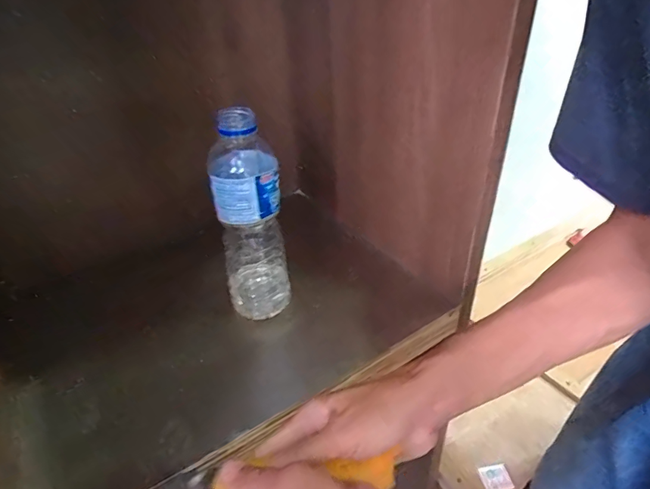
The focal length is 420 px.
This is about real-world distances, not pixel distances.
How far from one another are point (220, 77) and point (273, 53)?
79 mm

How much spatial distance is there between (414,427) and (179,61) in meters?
0.360

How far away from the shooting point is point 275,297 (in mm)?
419

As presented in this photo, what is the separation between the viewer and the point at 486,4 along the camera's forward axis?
29.7 cm

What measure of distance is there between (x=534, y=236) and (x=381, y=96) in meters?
0.982

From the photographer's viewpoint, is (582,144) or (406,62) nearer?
(582,144)

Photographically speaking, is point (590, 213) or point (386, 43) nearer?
point (386, 43)

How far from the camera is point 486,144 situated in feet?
1.103

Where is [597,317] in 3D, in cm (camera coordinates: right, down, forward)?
(20.6, 5.5, 31.3)

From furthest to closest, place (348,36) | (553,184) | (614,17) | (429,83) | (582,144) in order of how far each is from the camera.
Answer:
1. (553,184)
2. (348,36)
3. (429,83)
4. (582,144)
5. (614,17)

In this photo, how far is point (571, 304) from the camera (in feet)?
1.038

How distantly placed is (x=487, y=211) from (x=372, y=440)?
21.7cm

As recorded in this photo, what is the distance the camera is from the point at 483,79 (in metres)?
0.318

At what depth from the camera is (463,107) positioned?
0.347 metres

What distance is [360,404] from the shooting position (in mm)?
283

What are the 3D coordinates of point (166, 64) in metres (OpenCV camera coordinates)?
(-0.141, -0.160, 0.370)

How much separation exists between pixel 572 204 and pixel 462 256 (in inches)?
39.41

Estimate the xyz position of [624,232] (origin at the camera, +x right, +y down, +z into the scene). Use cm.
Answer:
(24.0, -0.9, 33.3)

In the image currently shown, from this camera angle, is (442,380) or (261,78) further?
(261,78)

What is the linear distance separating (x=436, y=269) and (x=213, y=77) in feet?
1.007

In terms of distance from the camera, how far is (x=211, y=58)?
1.342 ft

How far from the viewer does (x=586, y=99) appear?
310 mm

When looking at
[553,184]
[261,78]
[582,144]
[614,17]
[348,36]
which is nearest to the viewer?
[614,17]
